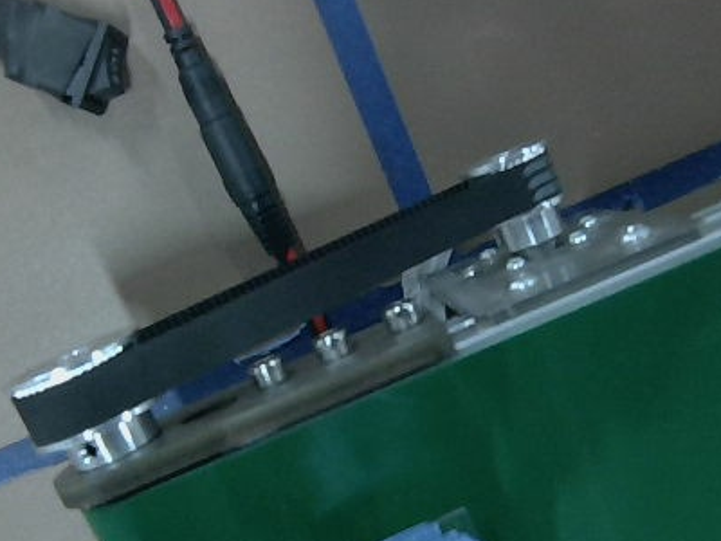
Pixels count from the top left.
Next, the distance between point (491, 175) and point (237, 58). Report lengths in m. Tell me briefly. I'd say 0.076 m.
I'd like the distance from the camera to point (114, 428). Report lengths in m. Tell me briefly. Estimated at 0.155 m.
how about point (87, 406), is it farther than 0.2 m from the camera No.
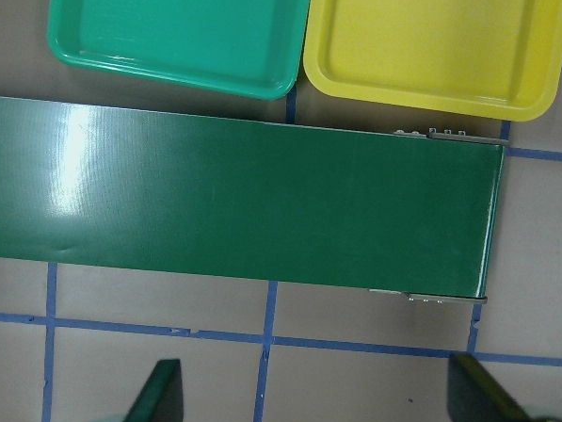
Next, the distance between point (102, 301) and point (378, 397). Report lengths in m. Tell me briefly. I'd say 0.341 m.
I'd like the distance from the camera to point (509, 391). Report lengths in m. Tell me briefly. Estimated at 0.526 m.
how about point (281, 362), is it farther than 1 m from the camera No.
